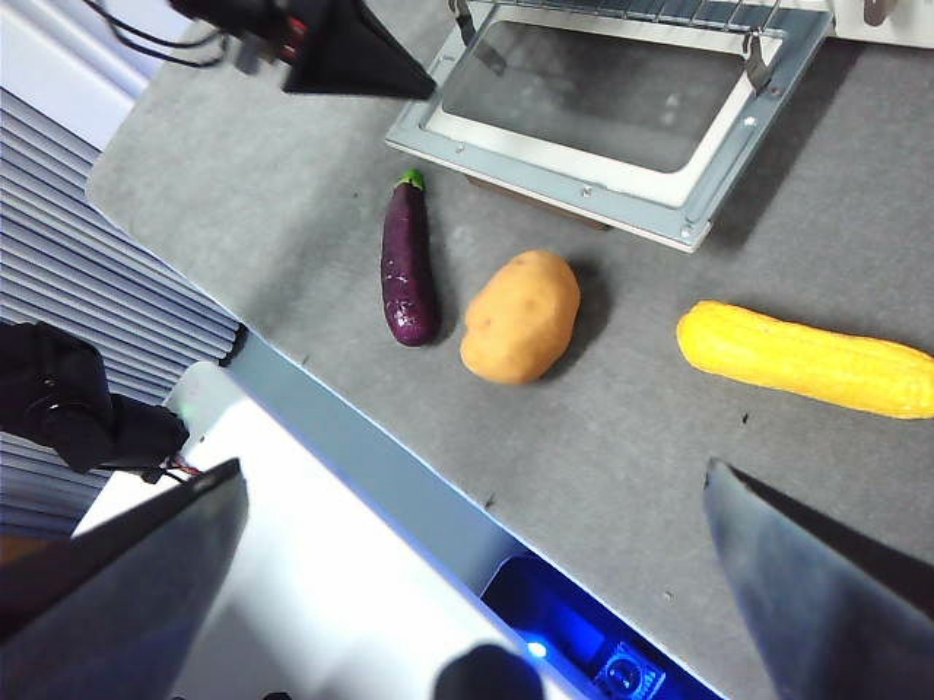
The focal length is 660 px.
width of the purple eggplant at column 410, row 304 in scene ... 0.035m
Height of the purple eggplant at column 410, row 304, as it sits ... 0.035m
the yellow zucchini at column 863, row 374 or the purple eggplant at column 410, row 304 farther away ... the purple eggplant
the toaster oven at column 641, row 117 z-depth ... 0.473m
